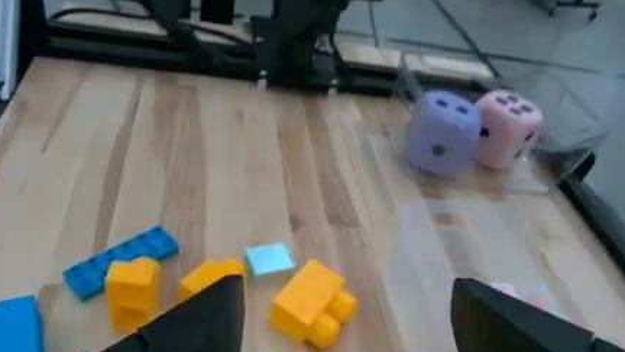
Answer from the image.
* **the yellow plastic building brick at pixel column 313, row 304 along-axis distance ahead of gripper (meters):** 0.250
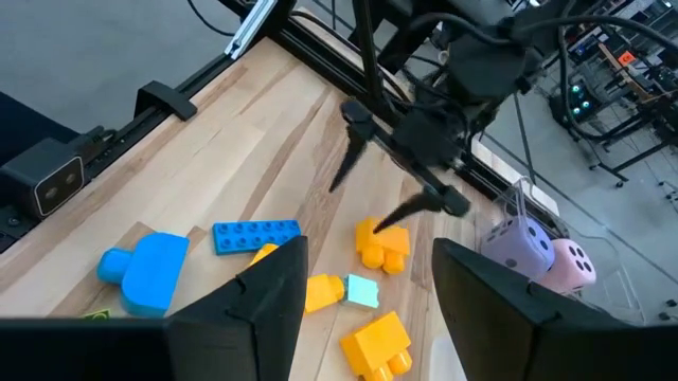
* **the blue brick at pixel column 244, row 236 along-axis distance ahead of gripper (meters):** 0.219
